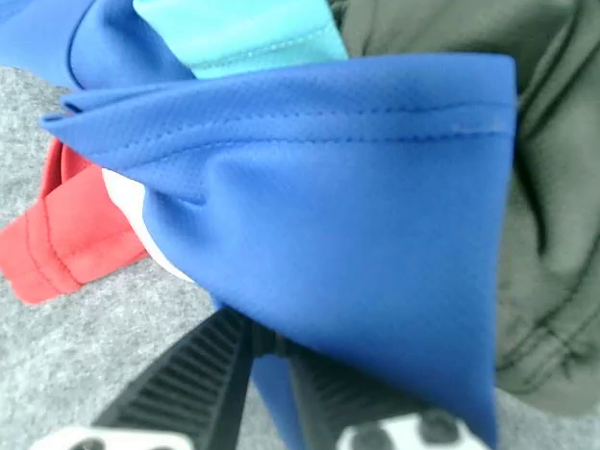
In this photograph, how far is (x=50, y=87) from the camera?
190 mm

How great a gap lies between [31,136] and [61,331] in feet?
0.27

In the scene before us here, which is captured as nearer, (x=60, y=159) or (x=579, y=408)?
(x=579, y=408)

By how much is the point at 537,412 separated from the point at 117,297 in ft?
0.50

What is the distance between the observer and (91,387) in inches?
5.96

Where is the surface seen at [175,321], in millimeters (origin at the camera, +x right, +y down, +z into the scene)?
(-45, 35, 158)

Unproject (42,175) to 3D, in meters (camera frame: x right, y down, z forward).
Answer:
(-0.104, -0.020, 0.176)

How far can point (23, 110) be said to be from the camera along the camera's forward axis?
0.611 ft

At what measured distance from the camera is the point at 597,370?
14.1 cm

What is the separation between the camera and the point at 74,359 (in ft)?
0.51

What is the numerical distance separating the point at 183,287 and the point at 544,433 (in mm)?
135

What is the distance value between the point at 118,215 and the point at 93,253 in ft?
0.06

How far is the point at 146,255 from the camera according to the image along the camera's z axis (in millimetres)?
164

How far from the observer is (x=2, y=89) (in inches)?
7.46

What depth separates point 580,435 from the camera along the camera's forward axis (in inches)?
5.73

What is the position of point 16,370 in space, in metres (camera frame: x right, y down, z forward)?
(-0.100, 0.052, 0.153)

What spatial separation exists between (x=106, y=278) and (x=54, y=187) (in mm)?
40

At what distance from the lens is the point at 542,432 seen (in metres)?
0.15

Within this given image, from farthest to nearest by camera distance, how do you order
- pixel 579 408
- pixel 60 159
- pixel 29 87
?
pixel 29 87, pixel 60 159, pixel 579 408

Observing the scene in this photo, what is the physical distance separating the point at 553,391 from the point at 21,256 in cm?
18.8

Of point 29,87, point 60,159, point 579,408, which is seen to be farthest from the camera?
point 29,87
